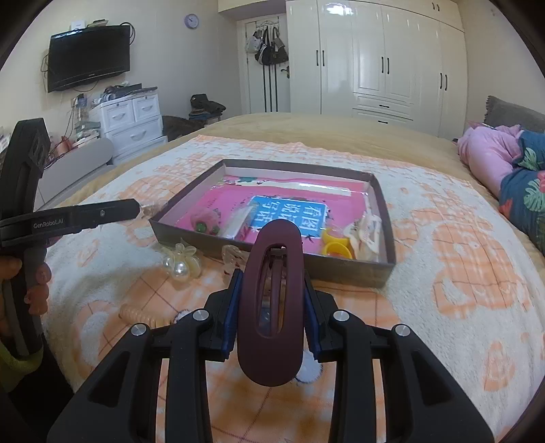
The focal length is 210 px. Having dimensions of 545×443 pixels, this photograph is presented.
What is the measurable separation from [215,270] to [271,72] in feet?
11.04

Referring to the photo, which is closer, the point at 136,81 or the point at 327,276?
the point at 327,276

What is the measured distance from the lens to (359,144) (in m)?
0.67

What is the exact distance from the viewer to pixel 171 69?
1596mm

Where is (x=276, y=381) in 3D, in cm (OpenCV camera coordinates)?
(0.3, 7.2, 7.6)

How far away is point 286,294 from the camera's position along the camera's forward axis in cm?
9.8

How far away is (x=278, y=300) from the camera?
0.352ft

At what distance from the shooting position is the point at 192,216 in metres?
0.27

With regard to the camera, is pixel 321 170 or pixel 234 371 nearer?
pixel 234 371

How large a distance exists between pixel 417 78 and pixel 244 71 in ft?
8.43

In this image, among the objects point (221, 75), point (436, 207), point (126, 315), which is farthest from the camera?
point (221, 75)

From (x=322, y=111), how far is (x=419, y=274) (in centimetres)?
261.5

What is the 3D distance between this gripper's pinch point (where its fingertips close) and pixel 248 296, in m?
0.03

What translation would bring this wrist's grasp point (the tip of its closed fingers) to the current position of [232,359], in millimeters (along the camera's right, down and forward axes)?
(-32, 72, 11)

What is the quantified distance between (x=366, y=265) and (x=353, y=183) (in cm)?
22.1

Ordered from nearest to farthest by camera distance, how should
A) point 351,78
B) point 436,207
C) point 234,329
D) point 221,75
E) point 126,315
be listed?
point 234,329
point 126,315
point 436,207
point 351,78
point 221,75

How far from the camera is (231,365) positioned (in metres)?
0.14

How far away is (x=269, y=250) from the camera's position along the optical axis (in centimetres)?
13.2

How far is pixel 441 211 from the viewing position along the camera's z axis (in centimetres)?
29.9

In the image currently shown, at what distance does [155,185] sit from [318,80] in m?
2.51

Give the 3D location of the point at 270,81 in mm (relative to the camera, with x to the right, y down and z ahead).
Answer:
(-3, -2217, 2702)

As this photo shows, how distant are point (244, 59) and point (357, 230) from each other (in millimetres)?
3595

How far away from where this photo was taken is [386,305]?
176 mm

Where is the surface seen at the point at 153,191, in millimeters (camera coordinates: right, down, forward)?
(-253, -72, 397)

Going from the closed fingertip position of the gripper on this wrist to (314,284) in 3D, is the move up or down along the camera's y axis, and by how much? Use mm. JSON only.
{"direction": "down", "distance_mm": 26}

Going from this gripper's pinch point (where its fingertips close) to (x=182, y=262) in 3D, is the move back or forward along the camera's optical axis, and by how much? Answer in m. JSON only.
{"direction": "forward", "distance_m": 0.075}
